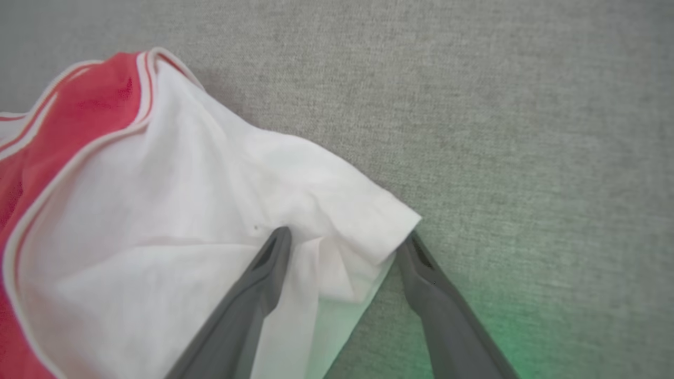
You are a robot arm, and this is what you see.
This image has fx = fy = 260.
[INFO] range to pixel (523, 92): 0.10 m
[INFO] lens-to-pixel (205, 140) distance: 0.11 m
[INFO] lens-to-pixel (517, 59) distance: 0.10 m
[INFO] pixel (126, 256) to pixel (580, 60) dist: 0.20 m
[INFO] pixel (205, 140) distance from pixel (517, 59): 0.13 m
